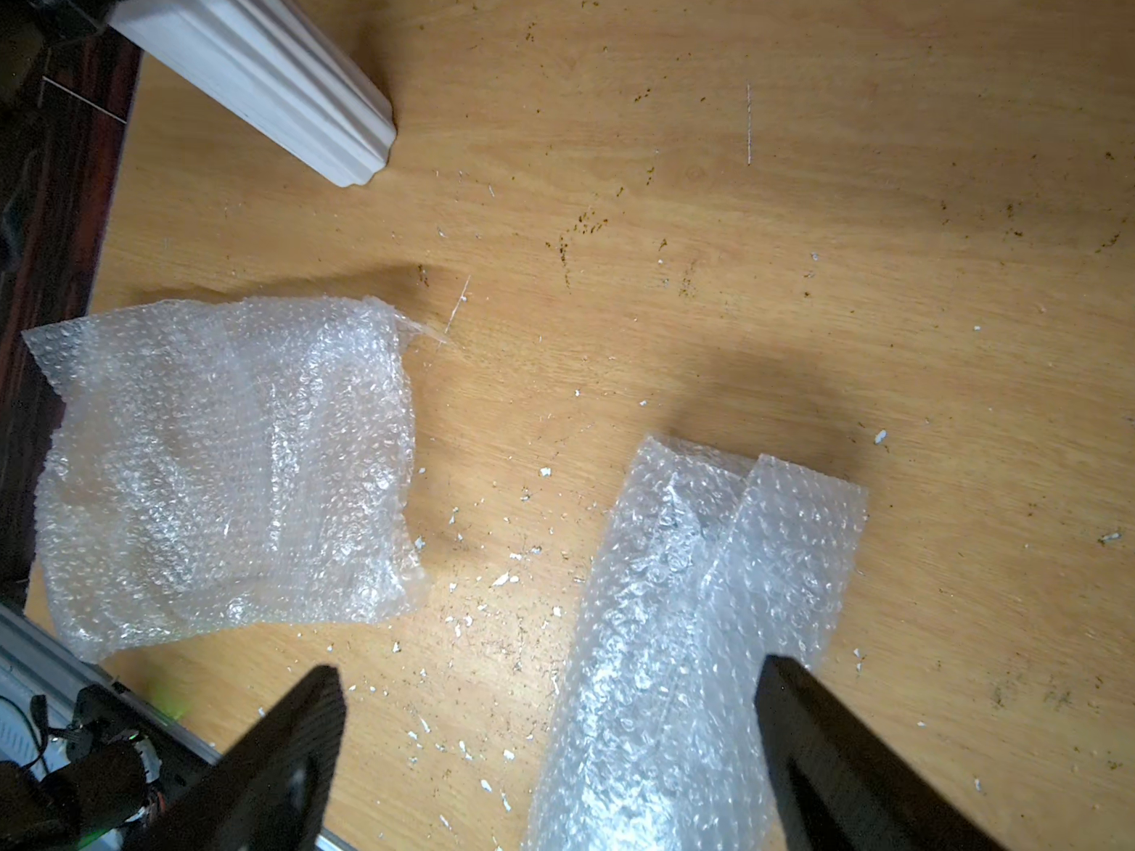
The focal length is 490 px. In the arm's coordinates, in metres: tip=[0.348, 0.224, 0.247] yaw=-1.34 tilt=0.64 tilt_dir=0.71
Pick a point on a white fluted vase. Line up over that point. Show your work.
White fluted vase: pixel (258, 79)
Going straight down, the gripper lands at: (639, 557)
Error right in the picture ≈ -0.228 m
Error up in the picture ≈ 0.261 m
Picture right, in the arm's axes = (cos(yaw), sin(yaw)) = (cos(-1.34), sin(-1.34)) = (0.229, -0.973)
Picture up, in the arm's axes = (-sin(yaw), cos(yaw)) = (0.973, 0.229)
Move = error right × picture right + error up × picture up = -0.228 × (0.229, -0.973) + 0.261 × (0.973, 0.229) = (0.202, 0.282) m
New position = tip + move = (0.348, 0.224) + (0.202, 0.282) = (0.550, 0.506) m
Distance to move = √(0.202² + 0.282²) = 0.347 m
Lined up to begin with (within 0.02 m)? 0.347 ≥ 0.02, so no
